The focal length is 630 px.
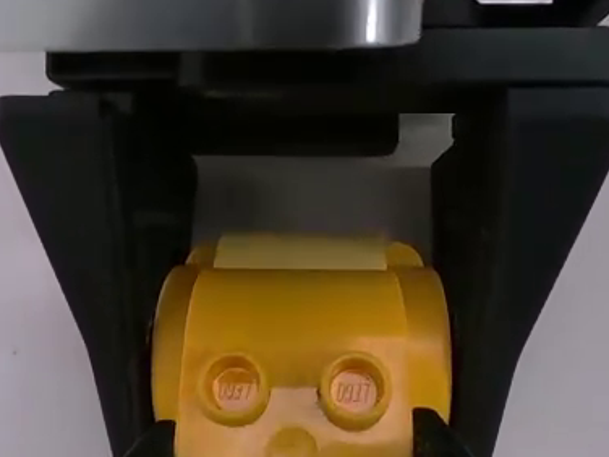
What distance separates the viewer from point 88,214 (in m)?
0.102

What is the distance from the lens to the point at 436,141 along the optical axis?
16.9cm

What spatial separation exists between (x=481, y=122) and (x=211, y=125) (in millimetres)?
66

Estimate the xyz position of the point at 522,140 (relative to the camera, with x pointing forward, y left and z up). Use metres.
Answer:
(0.095, -0.033, 0.013)

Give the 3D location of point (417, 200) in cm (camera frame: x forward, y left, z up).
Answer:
(16.2, -2.9, 0.7)

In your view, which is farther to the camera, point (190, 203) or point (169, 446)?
point (190, 203)

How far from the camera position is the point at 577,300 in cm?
14.9

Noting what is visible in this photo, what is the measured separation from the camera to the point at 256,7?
5.5 centimetres

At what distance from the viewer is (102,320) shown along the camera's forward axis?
108 mm

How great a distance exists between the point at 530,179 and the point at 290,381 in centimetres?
4.7

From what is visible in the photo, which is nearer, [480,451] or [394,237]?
[480,451]

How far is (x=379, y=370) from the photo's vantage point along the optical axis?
0.087 m

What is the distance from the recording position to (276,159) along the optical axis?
0.550 ft

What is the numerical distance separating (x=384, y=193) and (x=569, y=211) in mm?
68

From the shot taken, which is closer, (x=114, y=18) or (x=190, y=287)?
(x=114, y=18)

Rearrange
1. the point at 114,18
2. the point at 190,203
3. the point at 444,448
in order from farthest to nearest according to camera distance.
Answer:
the point at 190,203 → the point at 444,448 → the point at 114,18

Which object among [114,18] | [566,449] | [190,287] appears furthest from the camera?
[566,449]

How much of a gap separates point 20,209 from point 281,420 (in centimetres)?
11.0

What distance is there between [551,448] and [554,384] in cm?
1.4

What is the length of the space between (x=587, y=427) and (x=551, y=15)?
8.7 cm

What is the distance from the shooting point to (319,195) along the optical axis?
16.3 centimetres

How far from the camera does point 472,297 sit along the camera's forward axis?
0.105m

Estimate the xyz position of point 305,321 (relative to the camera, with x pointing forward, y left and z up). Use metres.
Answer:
(0.093, 0.000, -0.014)
